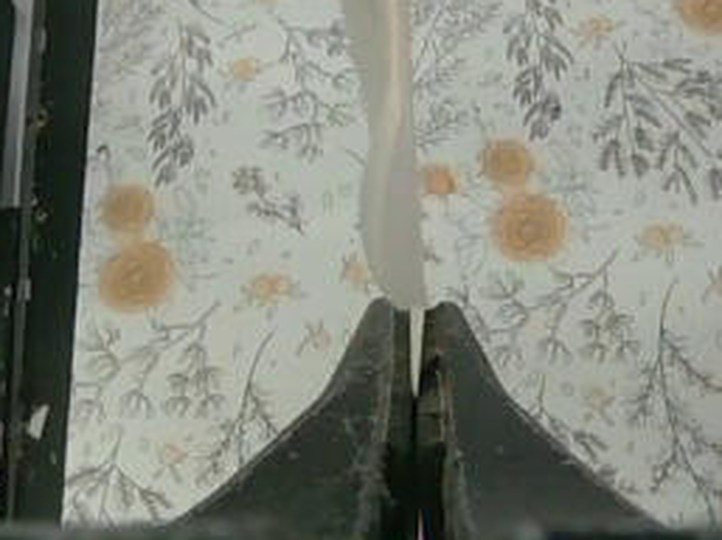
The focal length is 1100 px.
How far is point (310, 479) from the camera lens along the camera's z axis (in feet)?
0.292

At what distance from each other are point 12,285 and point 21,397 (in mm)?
60

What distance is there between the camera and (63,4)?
0.659 meters

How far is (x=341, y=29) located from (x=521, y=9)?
105 mm

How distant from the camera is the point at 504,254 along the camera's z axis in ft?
1.835

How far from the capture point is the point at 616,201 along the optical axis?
1.865ft

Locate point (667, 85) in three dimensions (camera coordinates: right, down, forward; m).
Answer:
(0.171, -0.102, 0.597)

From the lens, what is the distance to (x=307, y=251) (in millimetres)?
569

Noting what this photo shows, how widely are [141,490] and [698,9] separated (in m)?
0.400

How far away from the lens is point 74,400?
1.780 ft

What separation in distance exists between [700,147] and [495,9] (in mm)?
144

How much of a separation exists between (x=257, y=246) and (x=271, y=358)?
0.207ft

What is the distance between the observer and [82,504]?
520 millimetres

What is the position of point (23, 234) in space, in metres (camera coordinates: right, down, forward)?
(-0.176, -0.019, 0.588)

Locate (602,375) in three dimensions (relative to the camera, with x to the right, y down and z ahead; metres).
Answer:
(0.117, 0.050, 0.527)

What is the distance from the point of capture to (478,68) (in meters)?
0.612

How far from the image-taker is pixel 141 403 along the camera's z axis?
53.9 cm

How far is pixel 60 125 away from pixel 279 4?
143 mm
